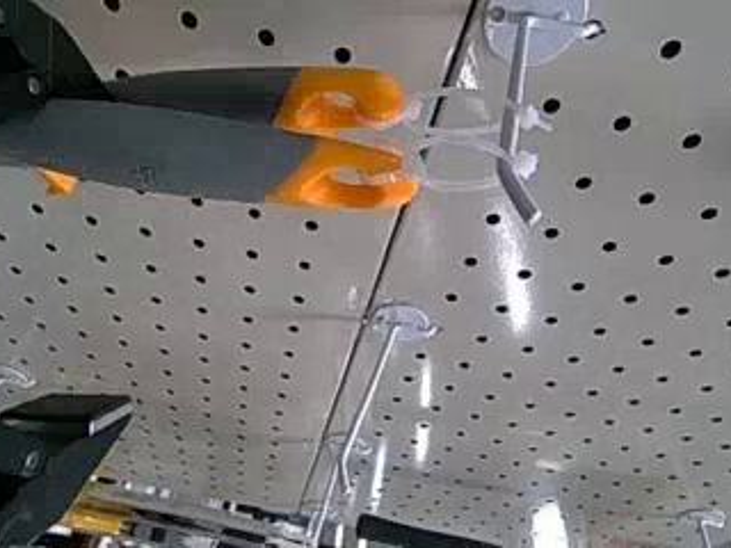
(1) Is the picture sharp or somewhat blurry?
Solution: Somewhat blurry
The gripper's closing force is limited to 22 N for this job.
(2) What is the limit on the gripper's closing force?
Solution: 22 N
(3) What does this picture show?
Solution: It shows a white pegboard with metal hooks, one of which holds a grey and orange handled tool by clear plastic loops.
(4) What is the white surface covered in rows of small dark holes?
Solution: It is a pegboard.
(5) What is the distance between the camera and the hook at column 515, row 113, in centimeters?
Solution: 13.0 cm.
